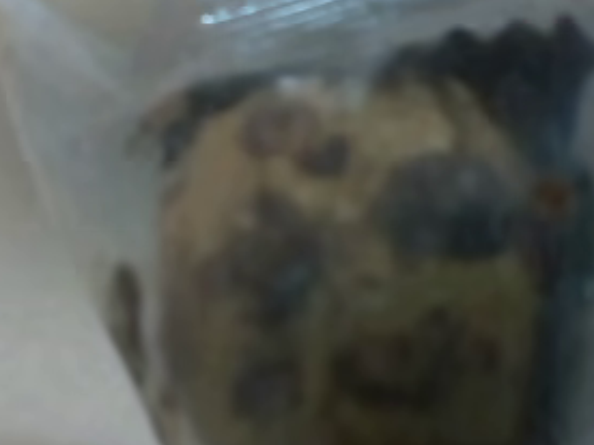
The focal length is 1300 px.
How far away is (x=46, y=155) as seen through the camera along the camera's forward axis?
0.429 ft

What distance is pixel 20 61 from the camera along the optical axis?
5.09 inches

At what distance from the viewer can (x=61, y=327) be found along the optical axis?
0.136 metres

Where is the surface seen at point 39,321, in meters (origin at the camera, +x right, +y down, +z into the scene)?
(-0.026, 0.010, 0.136)

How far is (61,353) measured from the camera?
0.137 meters

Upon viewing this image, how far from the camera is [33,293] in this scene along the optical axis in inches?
5.32

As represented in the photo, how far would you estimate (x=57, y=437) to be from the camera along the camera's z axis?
139mm

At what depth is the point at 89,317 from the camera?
0.136 meters

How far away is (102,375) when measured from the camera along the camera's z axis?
13.8 centimetres

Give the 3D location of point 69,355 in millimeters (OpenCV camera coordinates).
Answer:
(-24, 14, 137)

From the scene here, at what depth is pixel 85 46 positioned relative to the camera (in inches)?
5.06

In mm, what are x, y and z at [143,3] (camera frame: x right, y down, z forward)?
(-15, -21, 127)
